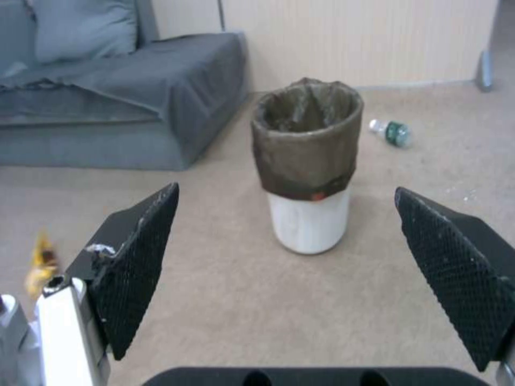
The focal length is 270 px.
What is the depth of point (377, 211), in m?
0.73
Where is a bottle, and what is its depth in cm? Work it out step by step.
Location: (396, 133)
Edge pixels: (369, 124), (410, 138)
Span in the image = sqrt((410 - 369)^2 + (138 - 124)^2) = 43 px
Actual span: about 16.4 cm
Distance from the camera = focal length * actual span / span in the image = 270 * 16.4 / 43 = 103.0 cm
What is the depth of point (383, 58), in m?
1.39
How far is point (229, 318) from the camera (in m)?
0.56
